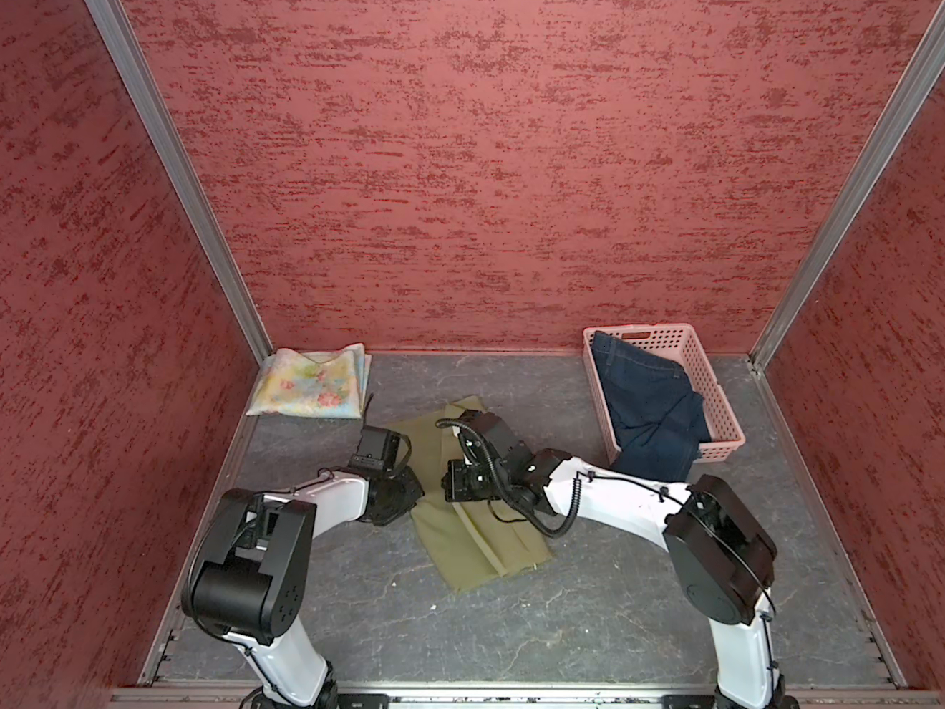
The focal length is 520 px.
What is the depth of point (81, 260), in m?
0.71
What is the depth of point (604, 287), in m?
1.12
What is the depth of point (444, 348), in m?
1.28
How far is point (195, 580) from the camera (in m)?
0.48
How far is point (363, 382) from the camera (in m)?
1.17
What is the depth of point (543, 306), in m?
1.16
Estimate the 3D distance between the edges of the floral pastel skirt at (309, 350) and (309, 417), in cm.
19.4
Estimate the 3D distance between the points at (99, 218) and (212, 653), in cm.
67.3
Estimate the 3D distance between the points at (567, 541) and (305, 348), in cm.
78.7
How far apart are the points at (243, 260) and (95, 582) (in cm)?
64.9
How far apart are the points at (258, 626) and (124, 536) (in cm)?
48.1
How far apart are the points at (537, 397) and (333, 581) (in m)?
0.56
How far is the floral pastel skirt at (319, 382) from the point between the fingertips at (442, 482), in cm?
42.5
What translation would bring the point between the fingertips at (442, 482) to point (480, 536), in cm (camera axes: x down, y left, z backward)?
8.3, -6.7, 4.6
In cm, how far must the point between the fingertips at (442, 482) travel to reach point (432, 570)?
15.4
